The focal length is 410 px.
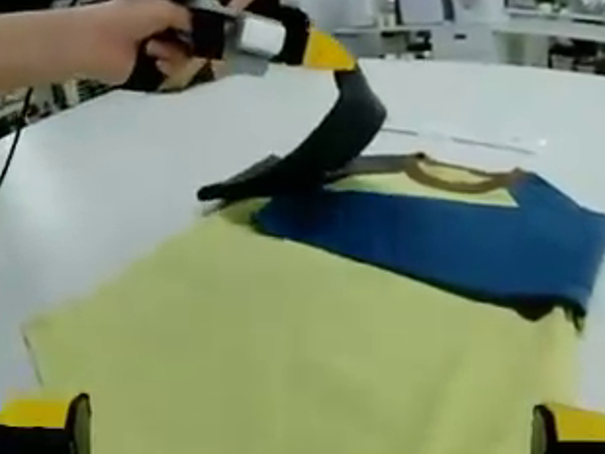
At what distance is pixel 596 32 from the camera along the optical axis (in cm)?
185.8

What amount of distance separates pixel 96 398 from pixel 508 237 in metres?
0.321

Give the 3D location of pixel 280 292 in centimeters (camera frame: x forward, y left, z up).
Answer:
(30.0, 1.6, -4.8)

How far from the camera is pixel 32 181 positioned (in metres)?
0.692

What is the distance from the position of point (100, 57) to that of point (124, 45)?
1.8 centimetres

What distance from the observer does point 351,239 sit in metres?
0.339

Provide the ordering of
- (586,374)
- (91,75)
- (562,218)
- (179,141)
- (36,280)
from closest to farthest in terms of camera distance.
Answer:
(586,374) < (91,75) < (562,218) < (36,280) < (179,141)

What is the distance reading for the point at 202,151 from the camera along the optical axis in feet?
2.082

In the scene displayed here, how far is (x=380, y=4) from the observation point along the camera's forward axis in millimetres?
2422

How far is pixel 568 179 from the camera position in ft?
1.254

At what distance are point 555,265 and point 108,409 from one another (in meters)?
0.314

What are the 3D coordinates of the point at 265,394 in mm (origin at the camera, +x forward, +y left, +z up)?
(222, 21, -95)

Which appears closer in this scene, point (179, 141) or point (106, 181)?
point (106, 181)

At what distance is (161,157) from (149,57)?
407 millimetres

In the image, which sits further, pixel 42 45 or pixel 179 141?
pixel 179 141

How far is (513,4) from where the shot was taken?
4.094 meters

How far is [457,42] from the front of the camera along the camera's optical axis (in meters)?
2.135

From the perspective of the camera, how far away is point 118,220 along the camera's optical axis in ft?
1.507

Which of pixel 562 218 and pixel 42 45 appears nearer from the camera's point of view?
pixel 42 45

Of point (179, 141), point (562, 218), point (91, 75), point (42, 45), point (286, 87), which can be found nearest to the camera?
point (42, 45)

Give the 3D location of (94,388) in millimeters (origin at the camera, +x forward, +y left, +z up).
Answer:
(235, 136, -108)

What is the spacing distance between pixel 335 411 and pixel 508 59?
2.660 meters

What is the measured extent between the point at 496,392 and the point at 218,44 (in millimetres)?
270
